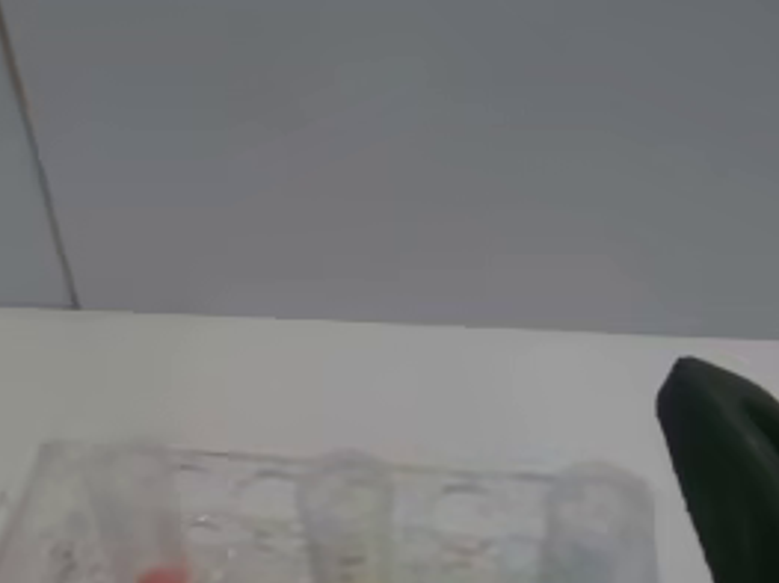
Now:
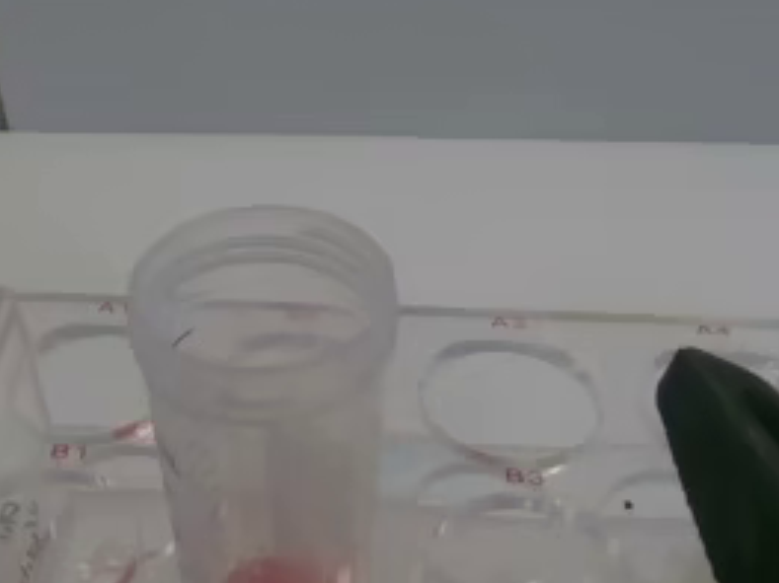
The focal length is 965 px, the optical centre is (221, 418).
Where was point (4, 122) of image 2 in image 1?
[76, 303]
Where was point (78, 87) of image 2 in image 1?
[122, 290]
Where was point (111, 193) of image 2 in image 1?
[138, 359]
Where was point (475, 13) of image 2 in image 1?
[354, 257]
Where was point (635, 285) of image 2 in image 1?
[434, 427]
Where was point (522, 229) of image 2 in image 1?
[378, 389]
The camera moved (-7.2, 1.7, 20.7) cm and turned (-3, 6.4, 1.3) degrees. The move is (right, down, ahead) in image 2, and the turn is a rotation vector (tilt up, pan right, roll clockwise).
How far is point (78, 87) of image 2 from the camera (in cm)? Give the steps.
In image 1: (122, 290)
Lens distortion: small
Without the rotation = (122, 290) rotated by (3, -6.4, -1.3) degrees = (6, 239)
Parallax in y = 239 − 87 = 152 px
Pixels from centre = 239 − 418 = -179 px
Depth = (focal length × move down − pixels from centre × move ahead) / parallax = (965 × 1.7 − (-179) × 20.7) / 152 = (1640.5 − (-3705.3)) / 152 = 5345.8 / 152 = 35.2 cm
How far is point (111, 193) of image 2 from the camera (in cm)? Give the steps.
In image 1: (138, 359)
Lens distortion: small
Without the rotation = (138, 359) rotated by (3, -6.4, -1.3) degrees = (25, 310)
Parallax in y = 310 − 193 = 117 px
Pixels from centre = 310 − 418 = -108 px
Depth = (focal length × move down − pixels from centre × move ahead) / parallax = (965 × 1.7 − (-108) × 20.7) / 117 = (1640.5 − (-2235.6)) / 117 = 3876.1 / 117 = 33.1 cm
